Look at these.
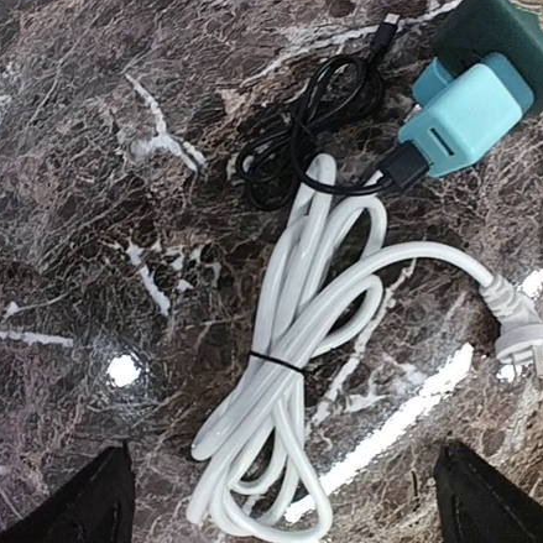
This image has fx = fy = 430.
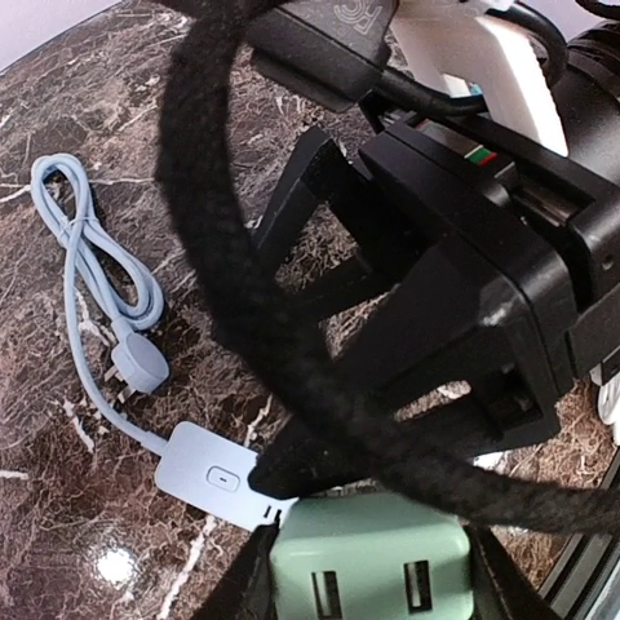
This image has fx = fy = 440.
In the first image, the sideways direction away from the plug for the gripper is left.
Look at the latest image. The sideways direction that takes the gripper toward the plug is left.
